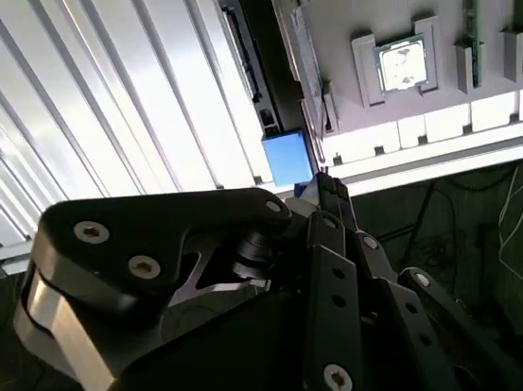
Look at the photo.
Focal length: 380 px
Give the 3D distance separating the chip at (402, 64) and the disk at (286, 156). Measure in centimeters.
16.3

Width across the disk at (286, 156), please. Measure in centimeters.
2.0

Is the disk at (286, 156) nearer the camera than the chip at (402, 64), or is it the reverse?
disk

